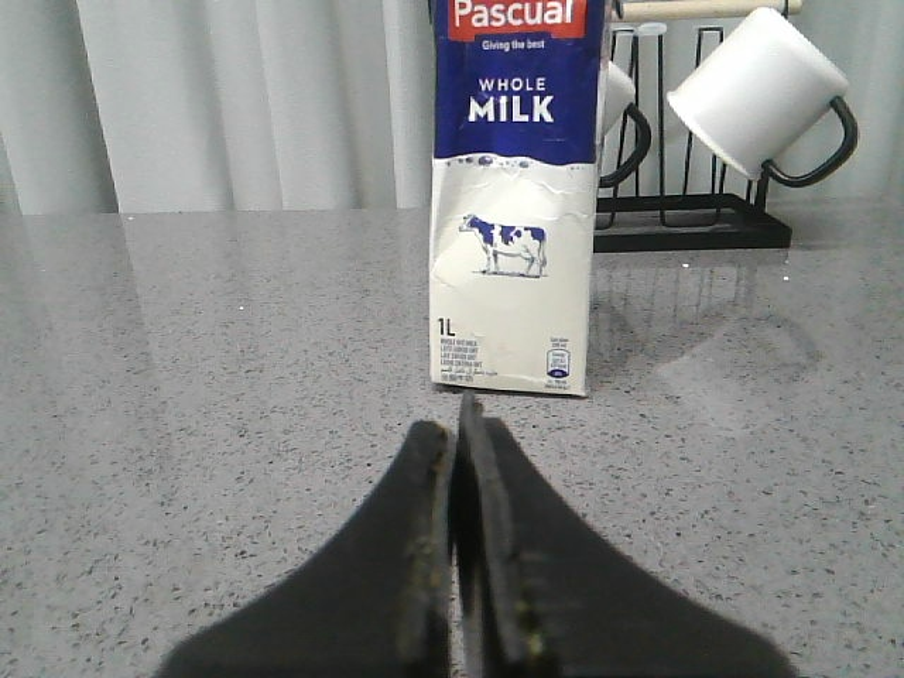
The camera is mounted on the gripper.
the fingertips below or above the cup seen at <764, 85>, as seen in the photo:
below
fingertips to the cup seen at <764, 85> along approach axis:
38.7 centimeters
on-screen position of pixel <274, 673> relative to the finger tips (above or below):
below
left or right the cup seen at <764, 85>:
right
